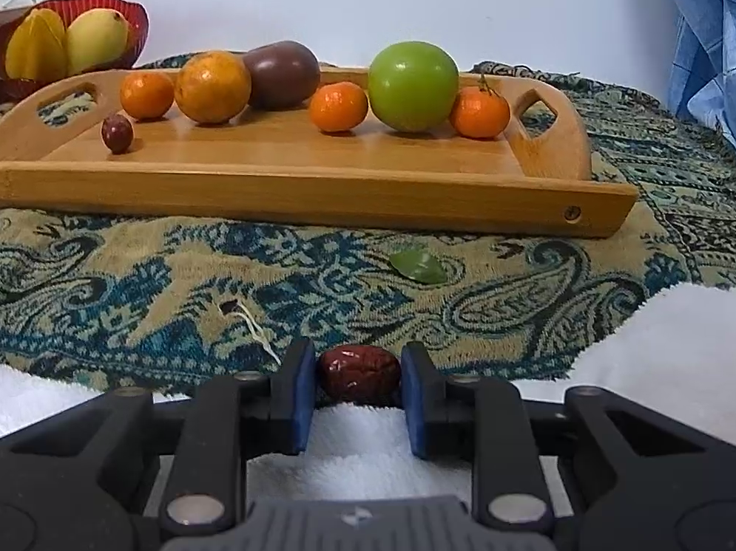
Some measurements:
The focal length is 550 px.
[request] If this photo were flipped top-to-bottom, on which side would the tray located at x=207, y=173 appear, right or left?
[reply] Left.
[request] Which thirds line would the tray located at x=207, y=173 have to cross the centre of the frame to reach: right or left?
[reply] Right.
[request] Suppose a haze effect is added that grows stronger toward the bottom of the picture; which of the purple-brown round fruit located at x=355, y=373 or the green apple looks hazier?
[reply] The purple-brown round fruit.
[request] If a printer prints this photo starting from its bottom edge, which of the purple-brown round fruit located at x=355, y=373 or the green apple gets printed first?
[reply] The purple-brown round fruit.
